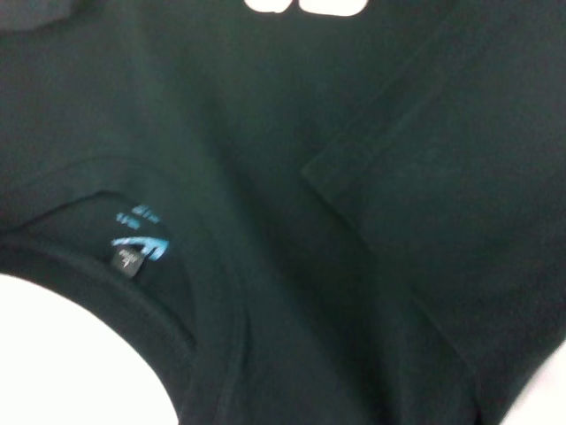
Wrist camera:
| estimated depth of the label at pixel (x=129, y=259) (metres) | 0.286 |
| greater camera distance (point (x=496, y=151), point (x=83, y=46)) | point (x=83, y=46) |
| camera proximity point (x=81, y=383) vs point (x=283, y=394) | point (x=283, y=394) |
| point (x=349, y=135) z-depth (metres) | 0.243 |
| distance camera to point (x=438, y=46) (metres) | 0.232 |
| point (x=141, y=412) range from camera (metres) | 0.263 |
